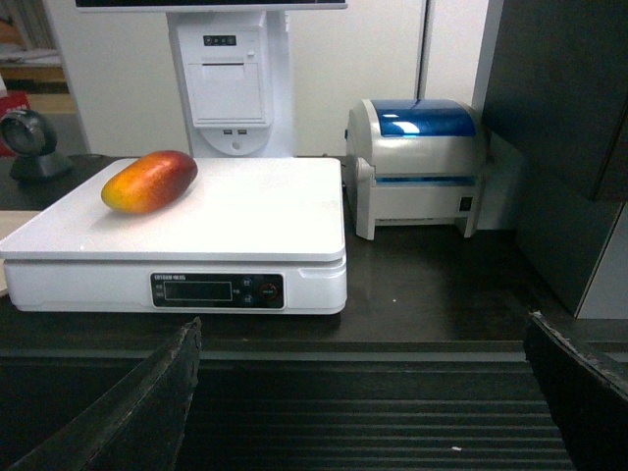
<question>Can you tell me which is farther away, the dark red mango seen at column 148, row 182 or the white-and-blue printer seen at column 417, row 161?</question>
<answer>the white-and-blue printer</answer>
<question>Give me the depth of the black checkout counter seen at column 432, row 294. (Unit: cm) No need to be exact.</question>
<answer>around 46 centimetres</answer>
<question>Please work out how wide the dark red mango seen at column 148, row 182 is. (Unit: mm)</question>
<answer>around 59 millimetres</answer>
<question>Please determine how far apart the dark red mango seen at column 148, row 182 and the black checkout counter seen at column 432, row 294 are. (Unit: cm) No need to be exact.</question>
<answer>around 34 centimetres</answer>
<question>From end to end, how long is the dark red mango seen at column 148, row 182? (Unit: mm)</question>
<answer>around 109 millimetres</answer>
